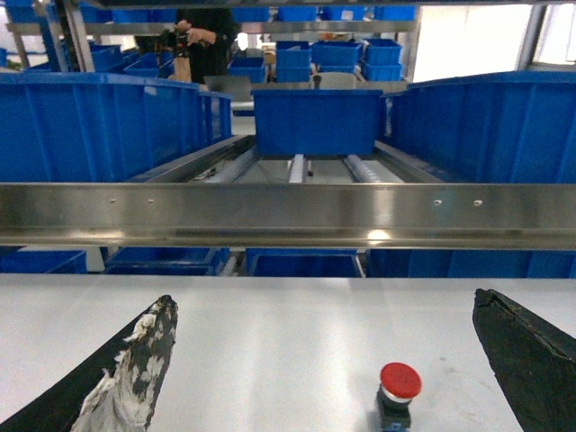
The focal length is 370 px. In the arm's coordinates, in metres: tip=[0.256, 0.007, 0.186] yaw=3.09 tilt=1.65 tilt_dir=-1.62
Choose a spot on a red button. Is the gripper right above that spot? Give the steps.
Red button: pixel (398, 391)
Spot straight below the gripper: below the image
Offset right in the image ≈ 0.084 m
Offset up in the image ≈ 0.148 m
Image right, in the arm's axes = (cos(yaw), sin(yaw)) = (cos(3.09), sin(3.09)) = (-0.999, 0.052)
Image up, in the arm's axes = (-sin(yaw), cos(yaw)) = (-0.052, -0.999)
Move = offset right × image right + offset up × image up = 0.084 × (-0.999, 0.052) + 0.148 × (-0.052, -0.999) = (-0.092, -0.143) m
New position = tip + move = (0.256, 0.007) + (-0.092, -0.143) = (0.164, -0.136) m
Distance to move = √((-0.092)² + (-0.143)²) = 0.170 m
Lined up (within 0.02 m)? 0.170 ≥ 0.02, so no
